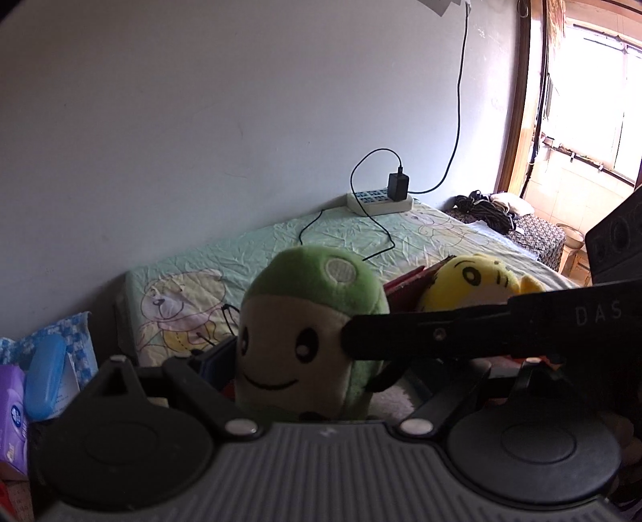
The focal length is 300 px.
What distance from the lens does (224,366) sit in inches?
4.56

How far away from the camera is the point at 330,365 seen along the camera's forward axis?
11.4 centimetres

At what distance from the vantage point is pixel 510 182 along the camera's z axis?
1.374 metres

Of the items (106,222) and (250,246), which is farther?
(250,246)

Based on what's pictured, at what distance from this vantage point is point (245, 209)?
0.599 metres

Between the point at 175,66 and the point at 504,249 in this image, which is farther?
the point at 504,249

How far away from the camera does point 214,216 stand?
0.559 m

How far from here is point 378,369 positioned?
0.409 ft

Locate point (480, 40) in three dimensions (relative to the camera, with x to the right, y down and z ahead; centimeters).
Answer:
(58.3, -87.8, 80.0)

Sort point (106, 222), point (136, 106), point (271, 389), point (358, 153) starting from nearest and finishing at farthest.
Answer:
point (271, 389) → point (136, 106) → point (106, 222) → point (358, 153)

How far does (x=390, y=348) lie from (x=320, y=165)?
2.043ft

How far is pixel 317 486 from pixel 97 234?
1.846 ft

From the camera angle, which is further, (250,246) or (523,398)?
(250,246)

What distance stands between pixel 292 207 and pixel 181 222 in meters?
0.256

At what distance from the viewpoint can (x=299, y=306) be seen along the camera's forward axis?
118 millimetres

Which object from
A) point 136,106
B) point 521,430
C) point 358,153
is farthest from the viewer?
point 358,153

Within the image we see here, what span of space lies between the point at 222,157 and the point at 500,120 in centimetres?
129.4

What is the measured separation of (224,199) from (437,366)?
54.8cm

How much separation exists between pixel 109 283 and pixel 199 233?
0.699 feet

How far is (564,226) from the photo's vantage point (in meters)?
2.007

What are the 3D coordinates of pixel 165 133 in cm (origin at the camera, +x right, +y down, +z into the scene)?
(-28.4, -22.8, 42.1)

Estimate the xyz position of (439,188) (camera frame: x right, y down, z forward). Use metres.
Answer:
(0.411, -0.291, 1.046)

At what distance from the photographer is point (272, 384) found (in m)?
0.114
